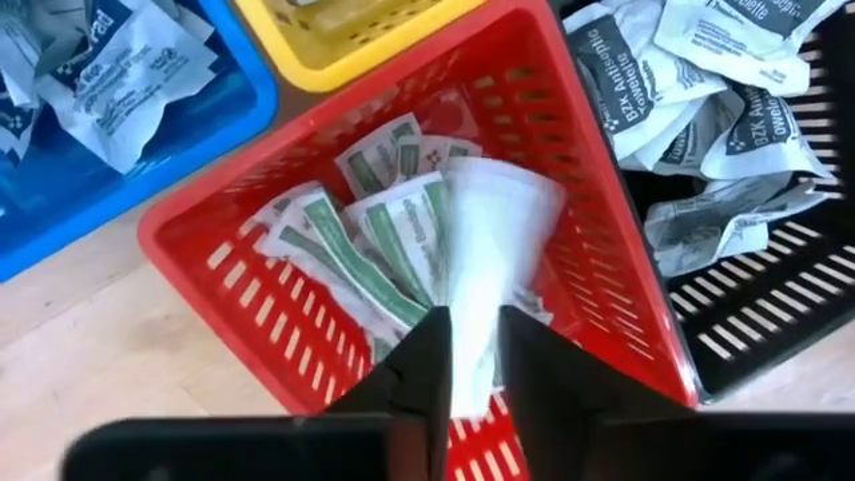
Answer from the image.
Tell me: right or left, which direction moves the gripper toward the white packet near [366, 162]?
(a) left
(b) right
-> a
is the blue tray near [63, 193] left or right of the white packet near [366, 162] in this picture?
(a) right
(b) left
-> b
